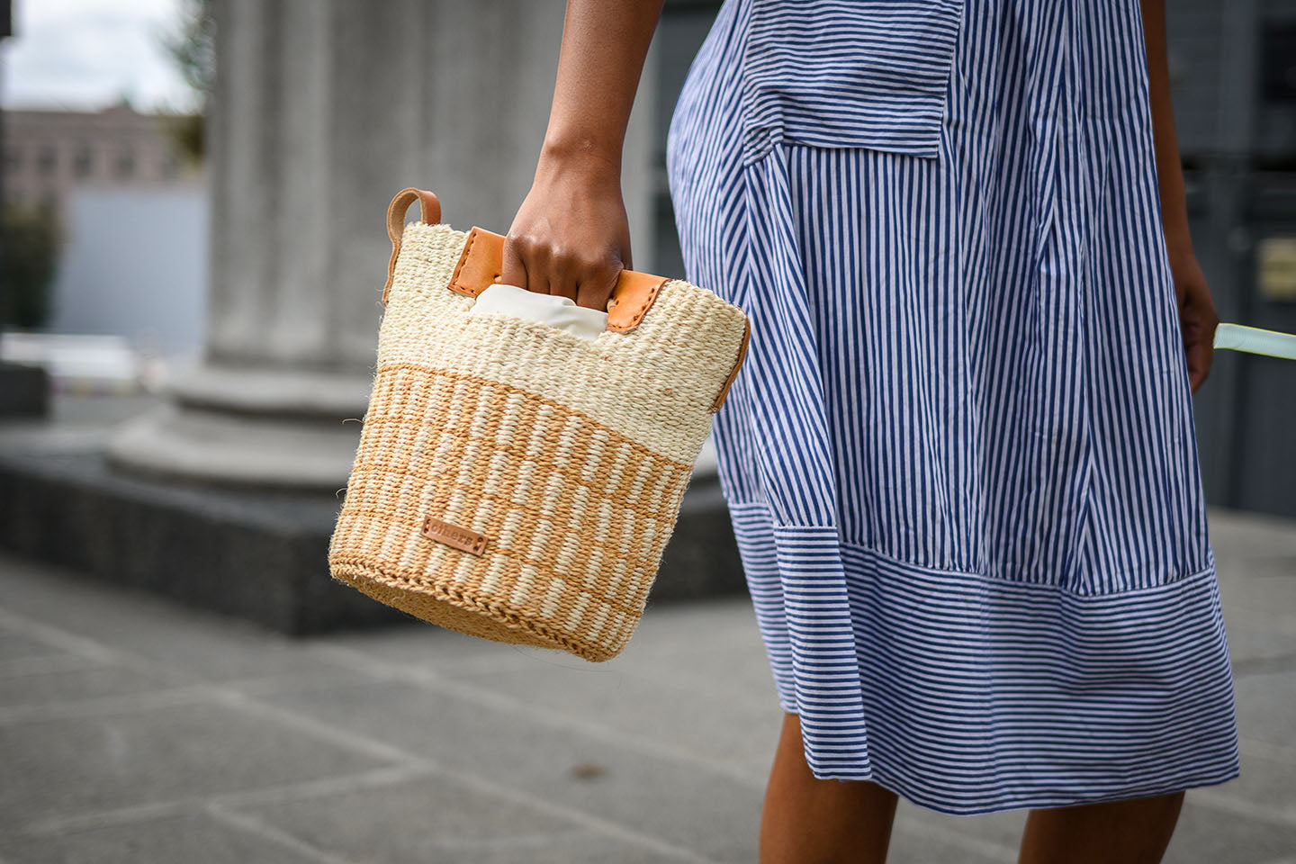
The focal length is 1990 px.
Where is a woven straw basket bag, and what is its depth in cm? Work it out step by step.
Location: (524, 445)
Endpoints: (465, 633), (625, 271)
Apparent size = sqrt((625 - 465)**2 + (633 - 271)**2) = 396 px
Actual size ~ 24.6 cm
Distance from the camera = focal length * actual size / apparent size = 1990 * 24.6 / 396 = 123.6 cm
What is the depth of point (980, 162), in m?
1.286
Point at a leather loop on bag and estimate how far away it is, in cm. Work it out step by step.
Location: (398, 223)
Endpoints: (382, 303), (421, 189)
Apparent size = sqrt((421 - 382)**2 + (303 - 189)**2) = 120 px
Actual size ~ 8.3 cm
Distance from the camera = focal length * actual size / apparent size = 1990 * 8.3 / 120 = 137.6 cm
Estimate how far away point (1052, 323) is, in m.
1.297
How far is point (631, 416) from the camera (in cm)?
123.8
